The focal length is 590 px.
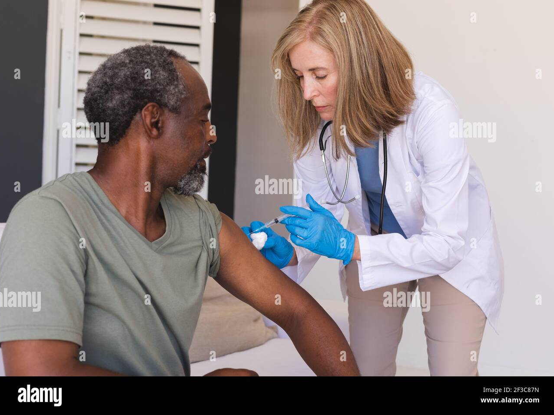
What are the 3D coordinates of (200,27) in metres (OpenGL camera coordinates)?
(-0.35, 0.82, -2.69)

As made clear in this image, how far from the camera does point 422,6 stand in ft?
8.93

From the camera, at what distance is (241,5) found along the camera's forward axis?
12.8 feet

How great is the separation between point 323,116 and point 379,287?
46 centimetres

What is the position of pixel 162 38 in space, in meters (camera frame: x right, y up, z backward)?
(-0.51, 0.76, -2.65)

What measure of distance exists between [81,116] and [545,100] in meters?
2.01

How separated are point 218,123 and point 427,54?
1.54 metres

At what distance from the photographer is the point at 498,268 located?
1.56 metres

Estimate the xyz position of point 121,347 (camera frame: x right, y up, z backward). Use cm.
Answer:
(-27, -24, -101)

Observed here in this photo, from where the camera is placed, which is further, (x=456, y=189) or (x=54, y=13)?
(x=54, y=13)

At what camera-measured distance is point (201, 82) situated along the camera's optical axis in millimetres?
1206

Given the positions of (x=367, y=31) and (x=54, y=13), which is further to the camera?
(x=54, y=13)

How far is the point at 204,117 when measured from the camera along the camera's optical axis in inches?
47.5

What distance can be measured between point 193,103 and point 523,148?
188 cm

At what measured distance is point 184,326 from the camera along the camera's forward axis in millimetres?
1140

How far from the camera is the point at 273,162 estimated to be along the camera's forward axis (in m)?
4.02

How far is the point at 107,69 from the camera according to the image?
44.4 inches

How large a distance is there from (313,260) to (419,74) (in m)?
0.60

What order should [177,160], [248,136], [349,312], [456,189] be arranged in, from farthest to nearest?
[248,136] → [349,312] → [456,189] → [177,160]

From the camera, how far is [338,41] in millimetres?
1395

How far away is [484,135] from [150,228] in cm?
192

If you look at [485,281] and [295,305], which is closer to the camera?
[295,305]

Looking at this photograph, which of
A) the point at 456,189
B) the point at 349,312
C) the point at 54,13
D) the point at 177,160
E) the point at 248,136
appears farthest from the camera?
the point at 248,136
